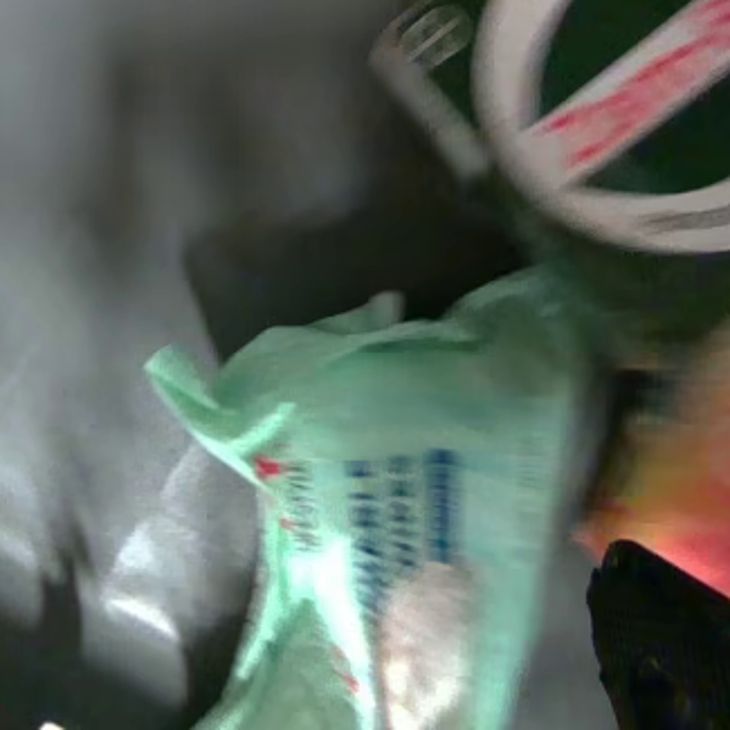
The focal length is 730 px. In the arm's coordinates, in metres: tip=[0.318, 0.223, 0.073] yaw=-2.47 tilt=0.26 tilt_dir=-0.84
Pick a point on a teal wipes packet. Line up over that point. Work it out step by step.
Teal wipes packet: pixel (396, 425)
Where the gripper would land: (280, 517)
Gap right in the picture ≈ 0.017 m
Gap up in the picture ≈ 0.016 m
Picture right, in the arm's axes = (cos(yaw), sin(yaw)) = (cos(-2.47), sin(-2.47)) = (-0.783, -0.622)
Picture up, in the arm's axes = (-sin(yaw), cos(yaw)) = (0.622, -0.783)
Move = gap right * picture right + gap up * picture up = 0.017 * (-0.783, -0.622) + 0.016 * (0.622, -0.783) = (-0.003, -0.023) m
New position = tip + move = (0.318, 0.223) + (-0.003, -0.023) = (0.315, 0.200) m
Distance to move = sqrt((-0.003)^2 + (-0.023)^2) = 0.023 m
Already lined up (within 0.02 m)? 0.023 >= 0.02, so no
